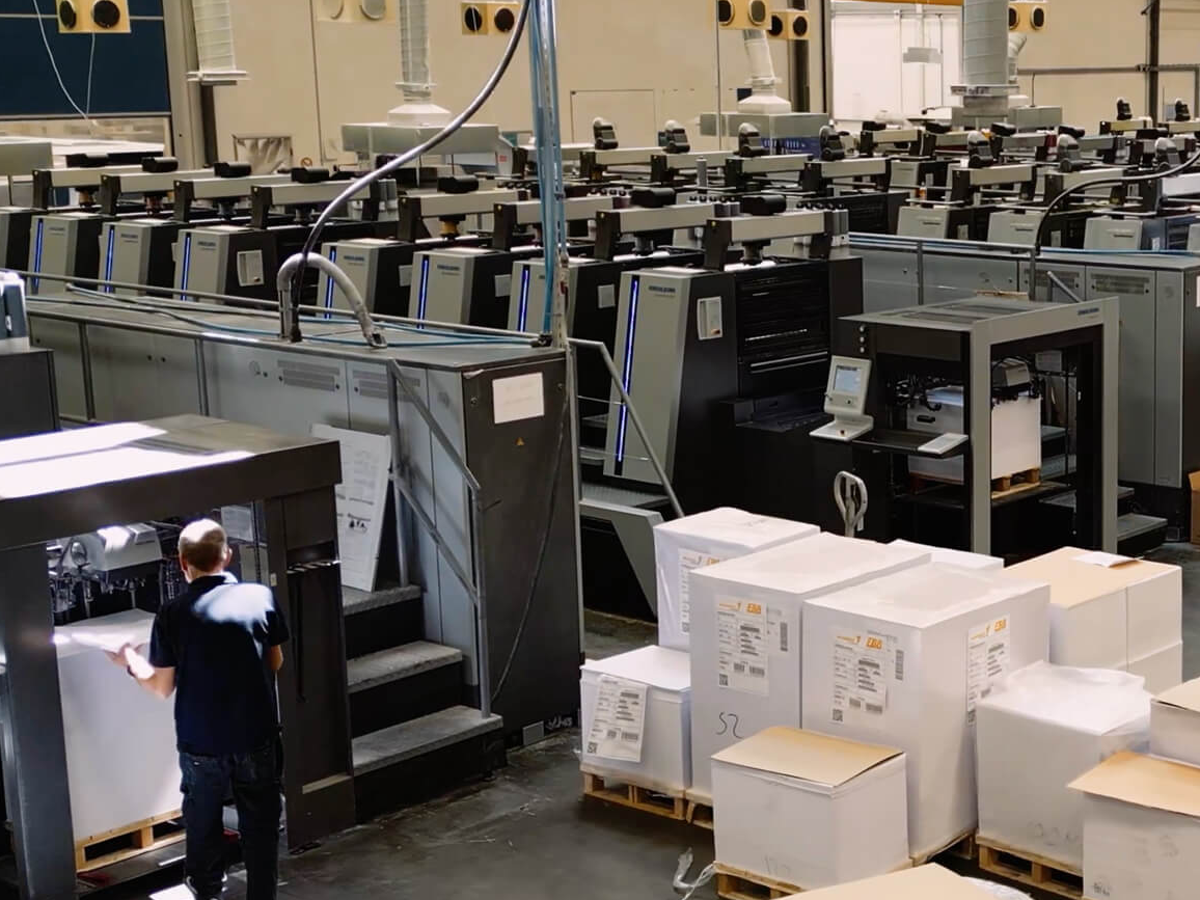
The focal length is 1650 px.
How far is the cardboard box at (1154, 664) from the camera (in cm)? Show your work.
Endpoints: (1126, 671), (1183, 647)
Actual span: about 19.5 cm
Apparent span = sqrt((1183 - 1126)^2 + (671 - 647)^2) = 62 px
Depth = focal length * actual span / apparent span = 1650 * 19.5 / 62 = 519.0 cm
